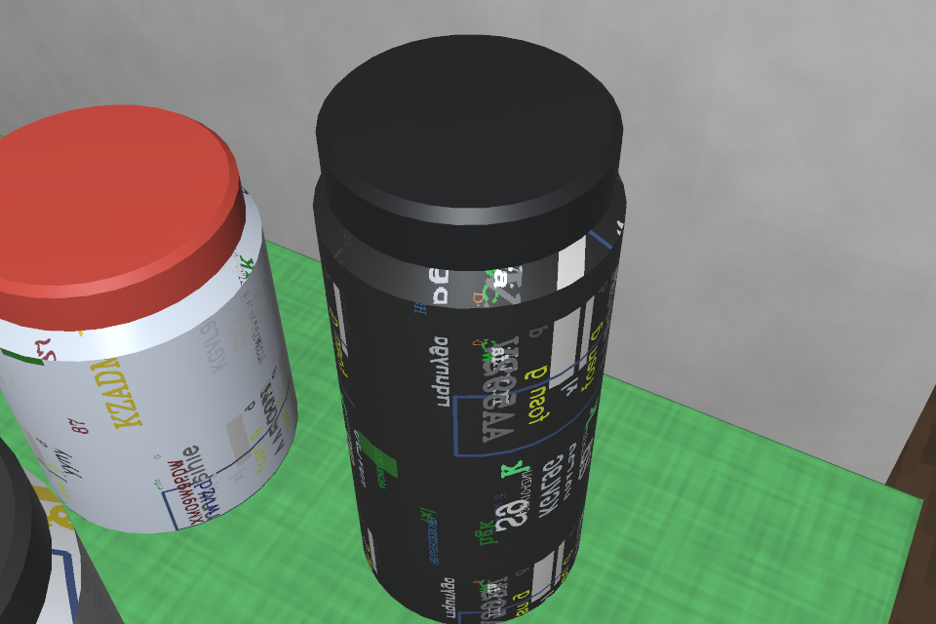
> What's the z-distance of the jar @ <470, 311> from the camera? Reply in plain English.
Maybe 7.5 inches.
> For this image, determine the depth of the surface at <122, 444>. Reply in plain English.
Somewhere near 10.6 inches.
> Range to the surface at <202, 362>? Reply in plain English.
About 10.2 inches.
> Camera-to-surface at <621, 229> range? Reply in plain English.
Depth: 8.0 inches.
